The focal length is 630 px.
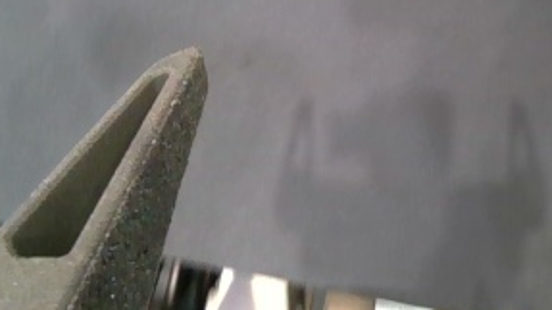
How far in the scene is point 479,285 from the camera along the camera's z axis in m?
0.307

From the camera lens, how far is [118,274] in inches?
3.58

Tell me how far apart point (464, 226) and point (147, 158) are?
23.4cm

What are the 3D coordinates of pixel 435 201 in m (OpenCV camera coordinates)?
(0.079, 0.023, 0.304)

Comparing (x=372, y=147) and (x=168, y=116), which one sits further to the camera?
(x=372, y=147)

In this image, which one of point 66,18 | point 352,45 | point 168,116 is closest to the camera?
point 168,116

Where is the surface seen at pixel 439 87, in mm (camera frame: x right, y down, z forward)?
(80, -33, 295)

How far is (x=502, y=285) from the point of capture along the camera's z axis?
1.001 feet

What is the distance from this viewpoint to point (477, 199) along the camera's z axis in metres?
0.300

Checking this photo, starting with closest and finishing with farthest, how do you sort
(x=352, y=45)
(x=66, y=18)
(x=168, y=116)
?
1. (x=168, y=116)
2. (x=352, y=45)
3. (x=66, y=18)

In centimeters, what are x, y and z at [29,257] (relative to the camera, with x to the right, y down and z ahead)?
(-3.2, 1.3, 9.0)

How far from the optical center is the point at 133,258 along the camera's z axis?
0.096 meters

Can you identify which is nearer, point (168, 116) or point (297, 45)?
point (168, 116)

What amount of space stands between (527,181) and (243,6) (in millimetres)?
164

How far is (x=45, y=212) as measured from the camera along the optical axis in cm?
9.3

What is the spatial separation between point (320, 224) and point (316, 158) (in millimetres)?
33

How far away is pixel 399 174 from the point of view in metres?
0.305

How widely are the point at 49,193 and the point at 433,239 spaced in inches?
9.51

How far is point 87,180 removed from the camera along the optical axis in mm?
100

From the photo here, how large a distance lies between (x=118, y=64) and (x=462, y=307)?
8.19 inches

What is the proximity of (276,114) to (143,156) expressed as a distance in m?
0.211

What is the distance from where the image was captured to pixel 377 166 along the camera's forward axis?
1.003ft
